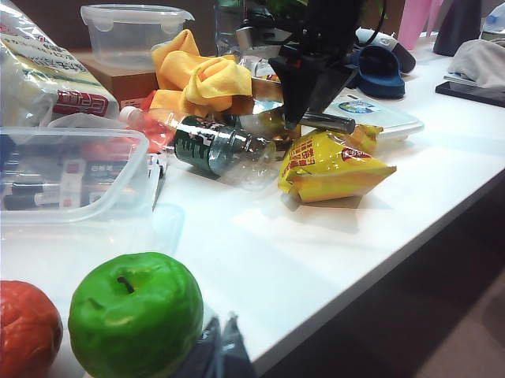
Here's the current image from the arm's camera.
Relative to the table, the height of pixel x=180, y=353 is 37 millimeters.
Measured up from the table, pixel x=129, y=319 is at 68 millimeters.
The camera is 231 millimeters above the table.
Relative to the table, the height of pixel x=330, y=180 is 43 millimeters.
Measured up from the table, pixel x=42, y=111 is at 107 millimeters.
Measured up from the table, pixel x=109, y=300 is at 70 millimeters.
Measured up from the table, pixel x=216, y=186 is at 0 millimeters.
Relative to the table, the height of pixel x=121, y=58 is 113 millimeters.
